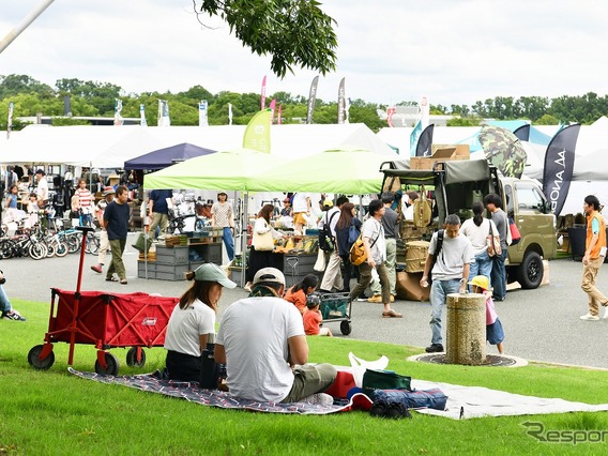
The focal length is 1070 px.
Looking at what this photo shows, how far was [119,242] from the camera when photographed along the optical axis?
2160 centimetres

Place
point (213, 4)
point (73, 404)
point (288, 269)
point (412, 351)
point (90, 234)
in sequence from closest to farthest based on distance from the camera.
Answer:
point (73, 404) < point (213, 4) < point (412, 351) < point (288, 269) < point (90, 234)

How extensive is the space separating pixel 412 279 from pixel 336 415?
1224cm

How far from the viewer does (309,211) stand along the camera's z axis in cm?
3278

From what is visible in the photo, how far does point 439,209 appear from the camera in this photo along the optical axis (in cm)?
2004

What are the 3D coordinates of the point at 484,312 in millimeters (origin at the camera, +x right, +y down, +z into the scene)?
(2122, 988, 12540)

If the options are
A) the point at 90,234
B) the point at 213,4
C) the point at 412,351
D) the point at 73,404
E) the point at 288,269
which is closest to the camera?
the point at 73,404

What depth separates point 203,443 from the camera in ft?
21.8

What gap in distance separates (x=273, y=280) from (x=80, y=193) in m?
25.2

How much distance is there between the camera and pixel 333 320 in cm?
1565

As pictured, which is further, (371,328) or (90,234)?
(90,234)

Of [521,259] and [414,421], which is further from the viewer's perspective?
[521,259]

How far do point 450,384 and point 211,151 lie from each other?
19460 mm

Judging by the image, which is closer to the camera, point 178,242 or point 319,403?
point 319,403

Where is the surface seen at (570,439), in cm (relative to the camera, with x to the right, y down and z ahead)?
(184, 146, 738)

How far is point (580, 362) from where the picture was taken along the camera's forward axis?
13.5 metres

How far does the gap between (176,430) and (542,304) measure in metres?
13.5

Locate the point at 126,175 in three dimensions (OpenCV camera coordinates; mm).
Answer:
(-8220, -2459, 49656)

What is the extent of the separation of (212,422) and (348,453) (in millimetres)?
1195

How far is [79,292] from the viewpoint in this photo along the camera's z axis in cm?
981

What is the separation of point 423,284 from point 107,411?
7.15 m

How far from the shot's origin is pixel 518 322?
17.1 meters

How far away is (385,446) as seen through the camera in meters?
6.75
